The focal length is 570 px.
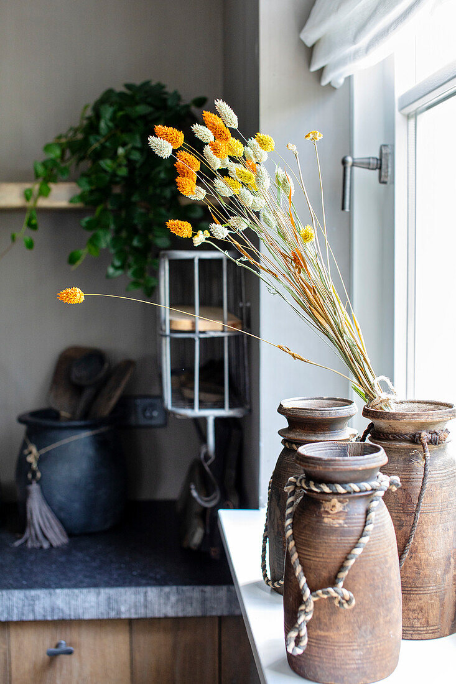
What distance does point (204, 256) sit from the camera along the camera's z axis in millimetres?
1115

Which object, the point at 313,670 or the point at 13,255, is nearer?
the point at 313,670

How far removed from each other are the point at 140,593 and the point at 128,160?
2.97 ft

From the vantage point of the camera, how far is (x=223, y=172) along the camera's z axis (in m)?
1.06

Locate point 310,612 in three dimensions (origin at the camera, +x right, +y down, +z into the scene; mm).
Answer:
(64, 209, 445)

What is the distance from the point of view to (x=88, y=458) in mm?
1322

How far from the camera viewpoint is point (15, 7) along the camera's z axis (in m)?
1.51

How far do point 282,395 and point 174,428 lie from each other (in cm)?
66

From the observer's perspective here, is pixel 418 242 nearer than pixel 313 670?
No

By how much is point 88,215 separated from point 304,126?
75 centimetres

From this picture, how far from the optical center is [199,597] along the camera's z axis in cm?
108

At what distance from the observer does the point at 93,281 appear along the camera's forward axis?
1.57m

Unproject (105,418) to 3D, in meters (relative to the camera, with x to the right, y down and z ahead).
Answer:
(-0.29, 0.18, 1.36)

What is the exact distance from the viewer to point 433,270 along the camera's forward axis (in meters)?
0.83

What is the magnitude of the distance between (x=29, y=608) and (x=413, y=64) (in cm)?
114

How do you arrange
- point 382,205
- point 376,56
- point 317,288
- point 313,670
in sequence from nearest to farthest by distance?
point 313,670 → point 317,288 → point 376,56 → point 382,205

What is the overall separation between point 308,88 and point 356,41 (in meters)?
0.21

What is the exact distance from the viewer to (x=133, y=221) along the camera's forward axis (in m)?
1.25

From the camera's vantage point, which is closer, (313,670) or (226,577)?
(313,670)

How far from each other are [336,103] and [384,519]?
29.9 inches

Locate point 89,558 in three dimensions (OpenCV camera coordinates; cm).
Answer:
(-29, 46, 122)

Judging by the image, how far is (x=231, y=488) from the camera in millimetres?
1235

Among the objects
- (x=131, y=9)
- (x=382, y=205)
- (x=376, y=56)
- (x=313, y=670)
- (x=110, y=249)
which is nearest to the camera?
(x=313, y=670)
